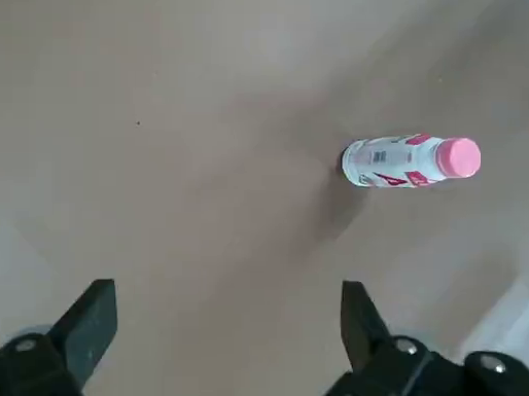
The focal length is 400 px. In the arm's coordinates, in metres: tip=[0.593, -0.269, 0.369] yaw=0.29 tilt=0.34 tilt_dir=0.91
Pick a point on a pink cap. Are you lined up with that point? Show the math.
Pink cap: at (459, 153)
Where the gripper would land: (171, 216)
Gap right in the picture ~ 0.267 m
Gap up in the picture ~ 0.071 m
Picture right, in the arm's axes = (cos(yaw), sin(yaw)) = (cos(0.29), sin(0.29)) = (0.958, 0.286)
Picture up, in the arm's axes = (-sin(yaw), cos(yaw)) = (-0.286, 0.958)
Move = gap right * picture right + gap up * picture up = 0.267 * (0.958, 0.286) + 0.071 * (-0.286, 0.958) = (0.235, 0.144) m
Target = tip + move = (0.593, -0.269) + (0.235, 0.144) = (0.828, -0.125) m
Length of the move = sqrt(0.235**2 + 0.144**2) = 0.276 m
Lined up (within 0.02 m)? 0.276 >= 0.02, so no
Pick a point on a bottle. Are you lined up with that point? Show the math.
Bottle: at (416, 160)
Where the gripper would land: (171, 216)
Gap right in the picture ~ 0.250 m
Gap up in the picture ~ 0.065 m
Picture right, in the arm's axes = (cos(yaw), sin(yaw)) = (cos(0.29), sin(0.29)) = (0.958, 0.286)
Picture up, in the arm's axes = (-sin(yaw), cos(yaw)) = (-0.286, 0.958)
Move = gap right * picture right + gap up * picture up = 0.250 * (0.958, 0.286) + 0.065 * (-0.286, 0.958) = (0.221, 0.134) m
Target = tip + move = (0.593, -0.269) + (0.221, 0.134) = (0.814, -0.135) m
Length of the move = sqrt(0.221**2 + 0.134**2) = 0.258 m
Lined up (within 0.02 m)? 0.258 >= 0.02, so no
